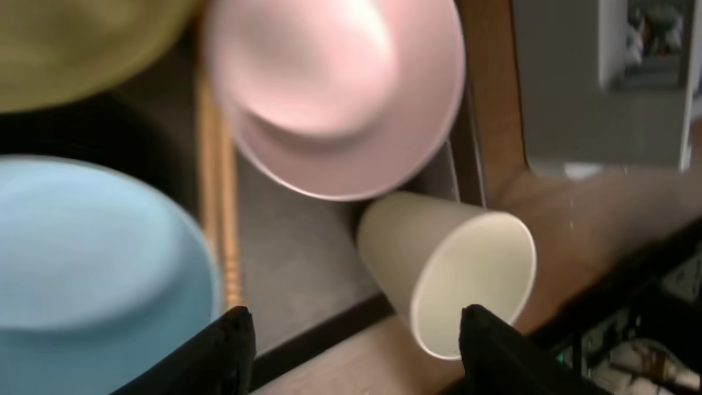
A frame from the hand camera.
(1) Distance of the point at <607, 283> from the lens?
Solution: It's about 38.7 centimeters away.
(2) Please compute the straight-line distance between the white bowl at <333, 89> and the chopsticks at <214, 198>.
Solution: That's roughly 8.9 centimeters.
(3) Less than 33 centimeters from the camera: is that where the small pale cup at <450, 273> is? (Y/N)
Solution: Y
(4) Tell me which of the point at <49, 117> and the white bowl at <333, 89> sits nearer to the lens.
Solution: The point at <49, 117> is nearer the lens.
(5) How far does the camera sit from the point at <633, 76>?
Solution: It's about 20.2 centimeters away.
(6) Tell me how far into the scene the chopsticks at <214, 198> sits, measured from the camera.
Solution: Looks like 19.1 centimeters.
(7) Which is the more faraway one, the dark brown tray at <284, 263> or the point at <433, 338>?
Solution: The dark brown tray at <284, 263>, by depth.
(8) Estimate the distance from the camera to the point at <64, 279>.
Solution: The depth is 17.0 centimeters.
